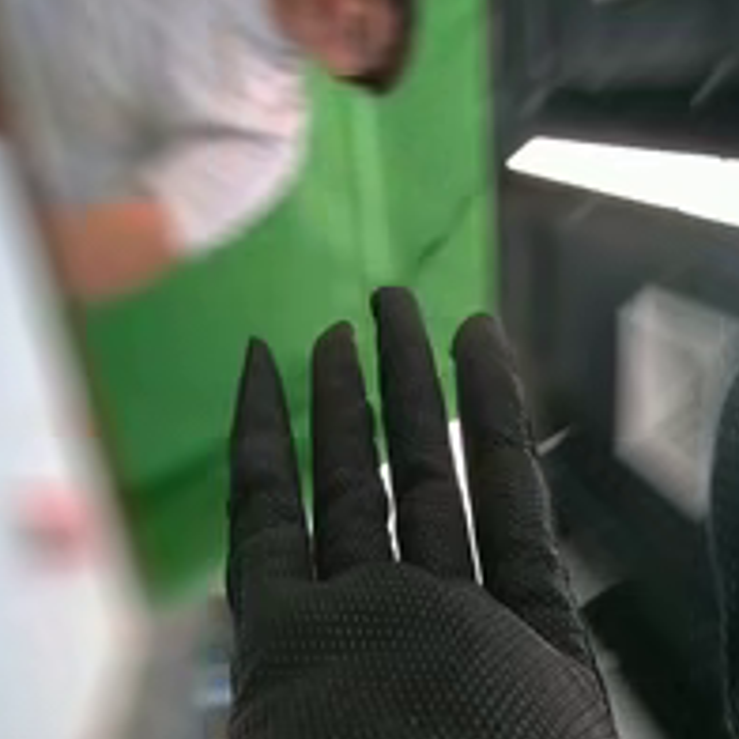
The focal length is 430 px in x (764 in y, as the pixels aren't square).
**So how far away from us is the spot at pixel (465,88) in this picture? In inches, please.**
50.7 inches

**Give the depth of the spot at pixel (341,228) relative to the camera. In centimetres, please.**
120.9 centimetres

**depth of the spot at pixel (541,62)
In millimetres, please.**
2028 millimetres

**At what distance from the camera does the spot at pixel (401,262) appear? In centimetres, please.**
131.2 centimetres

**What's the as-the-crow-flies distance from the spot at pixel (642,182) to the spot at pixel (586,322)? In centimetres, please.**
49.3 centimetres

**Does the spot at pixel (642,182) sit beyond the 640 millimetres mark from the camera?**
yes

